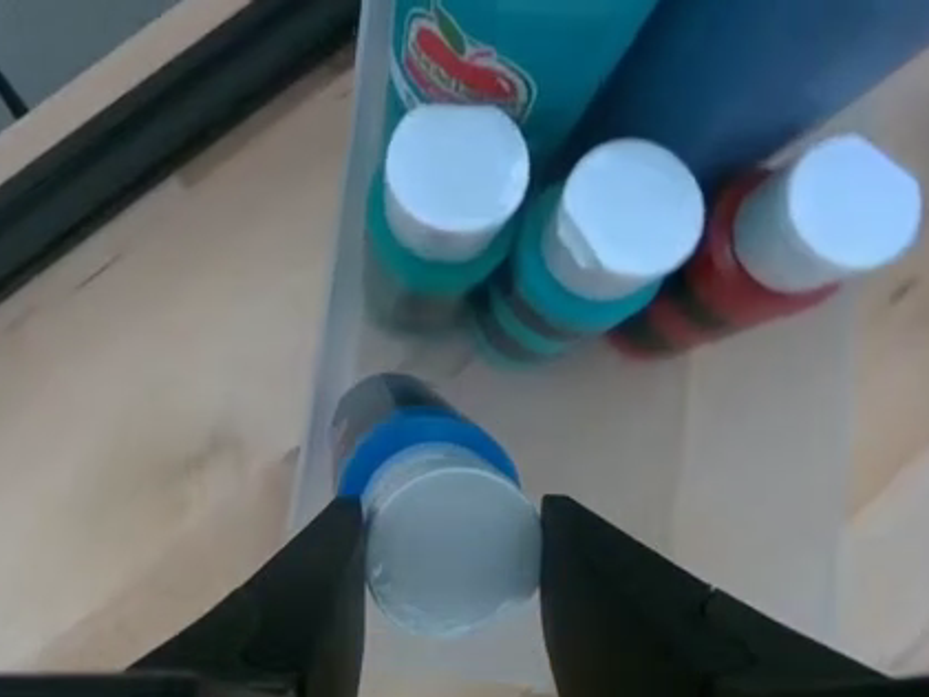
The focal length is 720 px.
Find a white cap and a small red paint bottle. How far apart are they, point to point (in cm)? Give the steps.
White cap: pixel (457, 153), depth ~ 14.0 cm
Small red paint bottle: pixel (815, 221), depth ~ 13.6 cm
Difference in the image plane ~ 7.0 cm
Depth difference = 14.0 - 13.6 = 0.4 cm
Distance = sqrt(difference in the image plane**2 + depth difference**2) = sqrt(7.0**2 + 0.4**2) = 7.0 cm
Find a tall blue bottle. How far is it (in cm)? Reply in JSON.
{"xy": [740, 69], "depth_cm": 12.7}
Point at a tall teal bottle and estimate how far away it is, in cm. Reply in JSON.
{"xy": [519, 56], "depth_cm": 12.7}
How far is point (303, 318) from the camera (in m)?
0.23
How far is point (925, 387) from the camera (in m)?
0.24
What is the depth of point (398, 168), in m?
0.14
